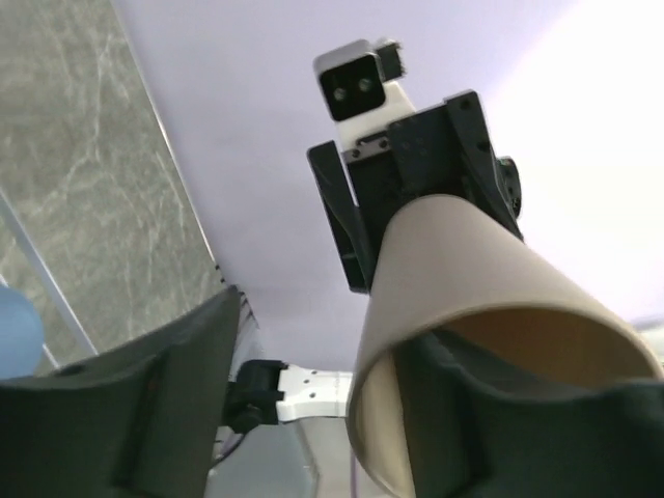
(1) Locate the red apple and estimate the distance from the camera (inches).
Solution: not in this picture
(2) Compare the depth of pixel x=210, y=480 and the beige cup at x=457, y=259; which is closer to the camera?
Solution: beige cup at x=457, y=259
